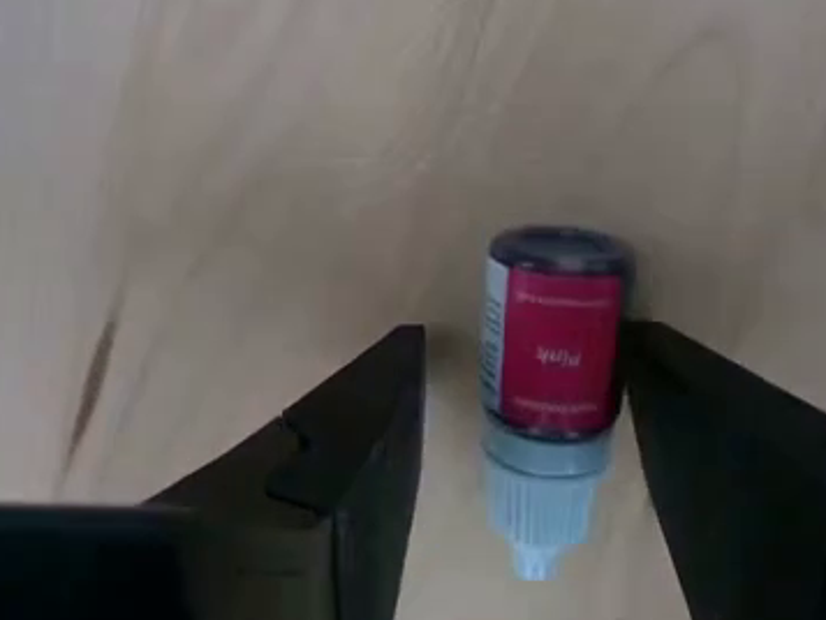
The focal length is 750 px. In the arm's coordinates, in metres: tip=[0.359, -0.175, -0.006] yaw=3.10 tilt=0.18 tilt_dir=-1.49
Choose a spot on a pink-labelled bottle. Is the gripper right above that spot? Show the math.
Pink-labelled bottle: at (554, 378)
Where the gripper would land: (506, 356)
Error right in the picture: about 0.006 m
Error up in the picture: about 0.001 m
Picture right, in the arm's axes = (cos(yaw), sin(yaw)) = (cos(3.10), sin(3.10)) = (-0.999, 0.042)
Picture up, in the arm's axes = (-sin(yaw), cos(yaw)) = (-0.042, -0.999)
Move = error right * picture right + error up * picture up = 0.006 * (-0.999, 0.042) + 0.001 * (-0.042, -0.999) = (-0.006, -0.001) m
Target = tip + move = (0.359, -0.175) + (-0.006, -0.001) = (0.353, -0.176) m
Length of the move = sqrt((-0.006)^2 + (-0.001)^2) = 0.006 m
Lined up (within 0.02 m)? 0.006 < 0.02, so yes
